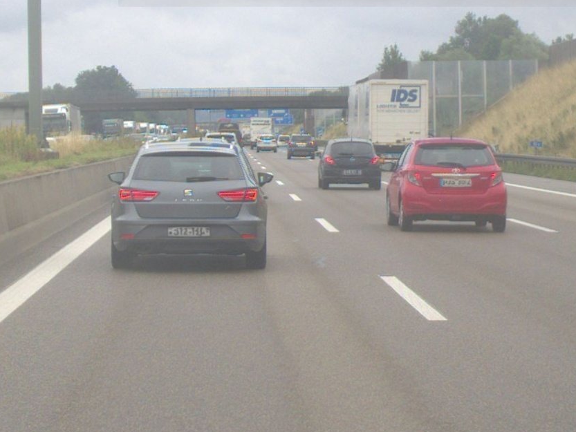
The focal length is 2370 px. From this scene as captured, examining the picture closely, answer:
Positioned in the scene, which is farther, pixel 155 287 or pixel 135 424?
pixel 155 287

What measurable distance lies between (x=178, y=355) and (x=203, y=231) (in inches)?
306

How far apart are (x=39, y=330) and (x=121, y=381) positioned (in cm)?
402

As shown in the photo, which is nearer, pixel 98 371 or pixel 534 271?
pixel 98 371

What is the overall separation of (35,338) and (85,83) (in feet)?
144

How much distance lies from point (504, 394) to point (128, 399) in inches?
91.2

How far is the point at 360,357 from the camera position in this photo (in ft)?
53.5

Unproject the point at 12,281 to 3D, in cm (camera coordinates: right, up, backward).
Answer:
(-278, -66, -2395)

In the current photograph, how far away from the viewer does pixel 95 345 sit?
670 inches

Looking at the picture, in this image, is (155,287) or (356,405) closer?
(356,405)

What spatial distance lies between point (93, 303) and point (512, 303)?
3.80 meters

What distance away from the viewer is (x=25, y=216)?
28266mm

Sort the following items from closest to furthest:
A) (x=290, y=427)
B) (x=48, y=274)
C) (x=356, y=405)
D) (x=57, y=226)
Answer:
(x=290, y=427) → (x=356, y=405) → (x=48, y=274) → (x=57, y=226)

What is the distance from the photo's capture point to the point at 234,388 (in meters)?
14.2

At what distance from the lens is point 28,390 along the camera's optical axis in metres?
13.9

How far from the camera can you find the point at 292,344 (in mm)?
17245

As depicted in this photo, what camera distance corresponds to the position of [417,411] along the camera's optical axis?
43.1 feet

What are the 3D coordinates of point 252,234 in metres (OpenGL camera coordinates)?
(-0.36, -0.19, -24.29)

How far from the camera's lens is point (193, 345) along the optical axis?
17152 mm

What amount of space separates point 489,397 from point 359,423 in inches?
59.5

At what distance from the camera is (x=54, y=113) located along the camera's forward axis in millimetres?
60955

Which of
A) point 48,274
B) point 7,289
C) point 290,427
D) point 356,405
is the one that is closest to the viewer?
point 290,427

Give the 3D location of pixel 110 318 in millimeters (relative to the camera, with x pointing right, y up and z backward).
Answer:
(-1445, -835, -19284)
